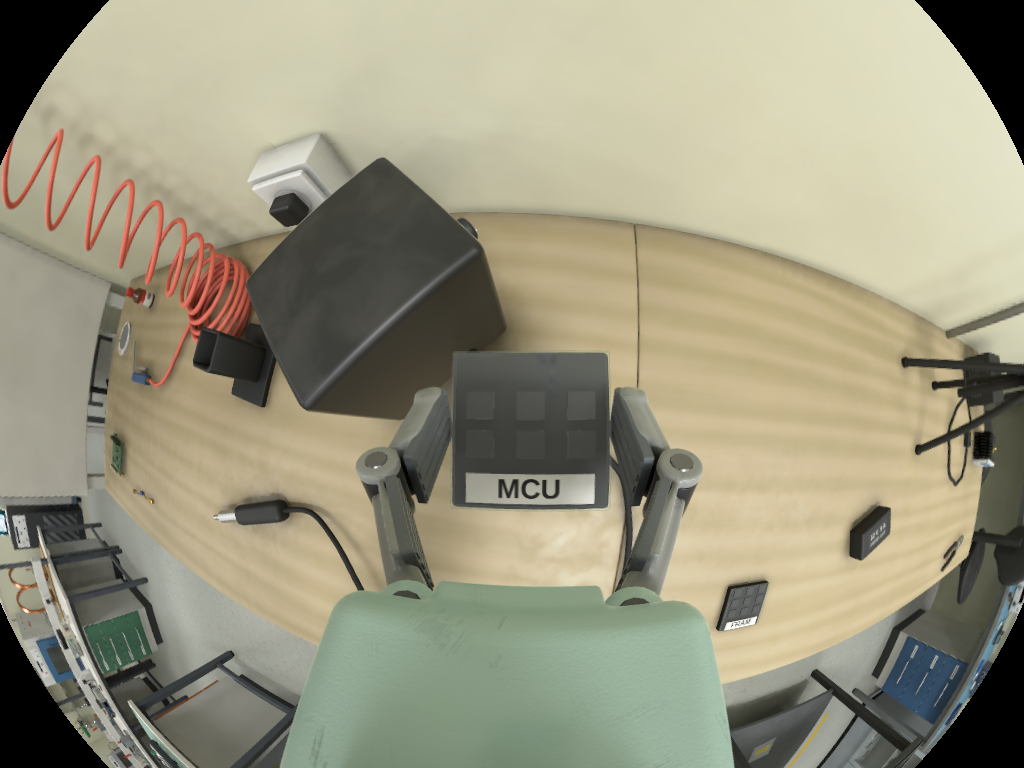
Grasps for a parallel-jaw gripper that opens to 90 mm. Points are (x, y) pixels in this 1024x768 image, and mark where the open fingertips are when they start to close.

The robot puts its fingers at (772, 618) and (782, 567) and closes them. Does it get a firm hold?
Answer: No

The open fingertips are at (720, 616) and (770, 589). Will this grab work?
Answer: No

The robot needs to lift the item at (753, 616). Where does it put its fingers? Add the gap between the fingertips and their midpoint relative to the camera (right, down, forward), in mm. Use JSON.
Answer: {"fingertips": [[717, 634], [737, 578]], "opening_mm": 90, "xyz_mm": [292, 302, 316]}

